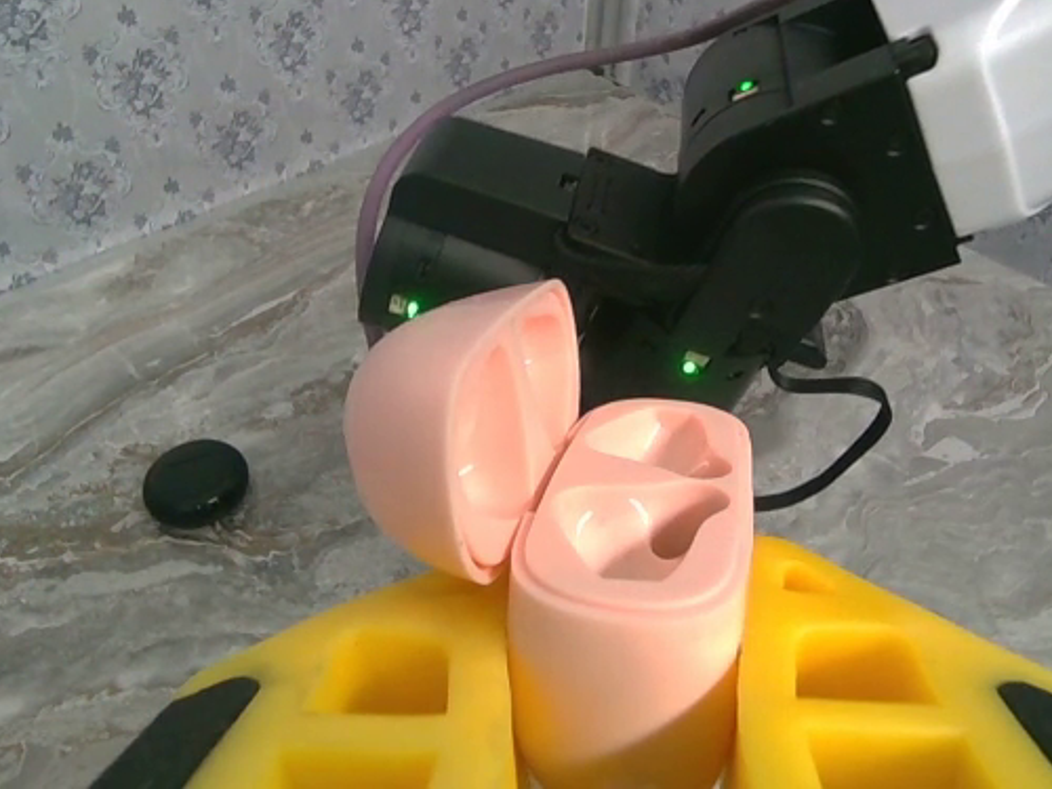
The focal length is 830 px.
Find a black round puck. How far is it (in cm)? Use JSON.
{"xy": [196, 478], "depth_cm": 41.2}
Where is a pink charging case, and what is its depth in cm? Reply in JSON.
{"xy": [632, 699], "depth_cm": 6.7}
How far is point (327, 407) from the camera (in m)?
0.483
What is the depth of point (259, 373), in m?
0.498
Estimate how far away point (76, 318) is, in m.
0.516
